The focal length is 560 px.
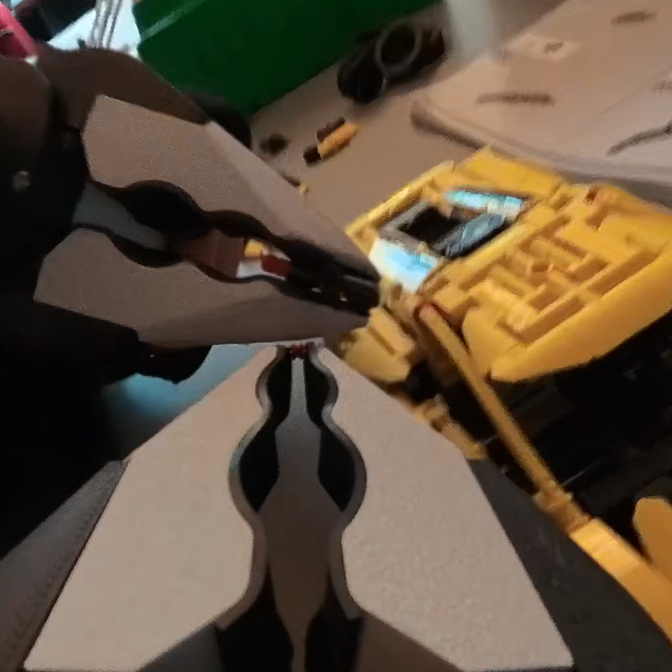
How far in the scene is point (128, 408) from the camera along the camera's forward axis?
0.330 m

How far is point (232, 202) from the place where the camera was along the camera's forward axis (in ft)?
0.506

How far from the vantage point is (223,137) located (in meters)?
0.162

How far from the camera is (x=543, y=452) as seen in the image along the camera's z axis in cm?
16.3

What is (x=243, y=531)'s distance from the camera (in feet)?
0.254
